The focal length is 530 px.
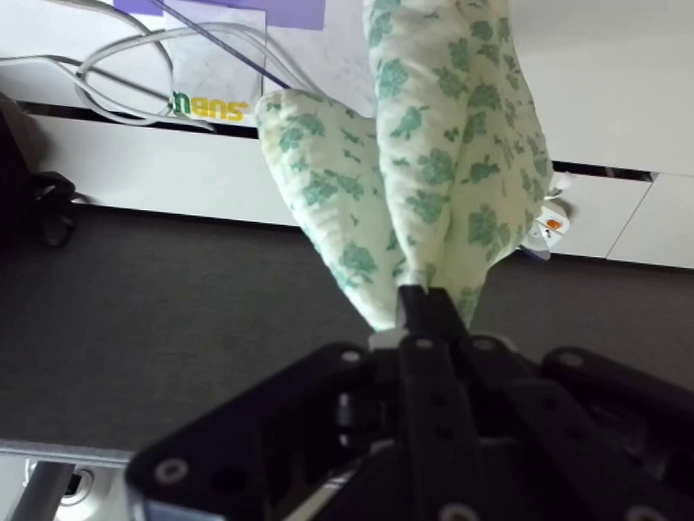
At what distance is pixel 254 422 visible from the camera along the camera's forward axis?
0.097 m

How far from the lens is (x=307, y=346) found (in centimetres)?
74.5

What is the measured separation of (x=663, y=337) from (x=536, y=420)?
90.0 cm

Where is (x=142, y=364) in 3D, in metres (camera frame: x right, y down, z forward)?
(-0.270, 0.137, 0.690)

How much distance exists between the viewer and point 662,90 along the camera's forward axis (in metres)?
0.721

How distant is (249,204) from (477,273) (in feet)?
2.356

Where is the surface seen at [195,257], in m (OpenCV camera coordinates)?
(-0.242, -0.005, 0.838)

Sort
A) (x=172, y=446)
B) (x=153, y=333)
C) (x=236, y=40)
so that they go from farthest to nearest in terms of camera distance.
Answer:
(x=153, y=333) > (x=236, y=40) > (x=172, y=446)

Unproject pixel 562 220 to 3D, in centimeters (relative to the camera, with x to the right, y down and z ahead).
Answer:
(33.0, -6.2, 82.8)

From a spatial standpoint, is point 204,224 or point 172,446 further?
point 204,224

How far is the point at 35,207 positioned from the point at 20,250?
0.073 metres

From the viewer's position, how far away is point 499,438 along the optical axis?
10.2 centimetres

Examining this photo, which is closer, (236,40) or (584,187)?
(236,40)

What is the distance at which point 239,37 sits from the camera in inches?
26.21

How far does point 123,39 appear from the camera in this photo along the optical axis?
2.222ft

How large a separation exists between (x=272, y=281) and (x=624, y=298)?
58.9 centimetres

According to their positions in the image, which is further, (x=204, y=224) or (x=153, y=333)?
(x=204, y=224)

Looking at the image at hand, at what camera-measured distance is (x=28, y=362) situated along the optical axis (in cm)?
67.1

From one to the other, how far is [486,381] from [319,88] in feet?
2.154

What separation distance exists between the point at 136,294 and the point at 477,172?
69.4 centimetres

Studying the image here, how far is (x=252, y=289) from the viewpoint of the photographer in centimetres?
80.6

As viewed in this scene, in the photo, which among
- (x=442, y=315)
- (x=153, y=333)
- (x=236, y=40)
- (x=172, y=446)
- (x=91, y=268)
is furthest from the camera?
(x=91, y=268)

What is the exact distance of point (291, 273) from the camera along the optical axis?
0.840 metres
